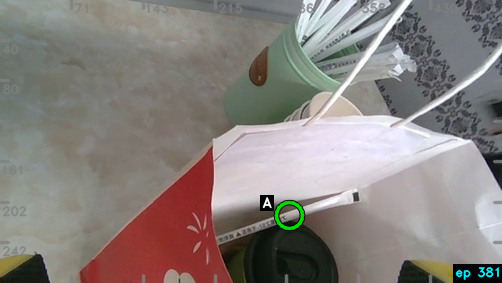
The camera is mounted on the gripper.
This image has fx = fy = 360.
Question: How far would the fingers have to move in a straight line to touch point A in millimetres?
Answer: 222

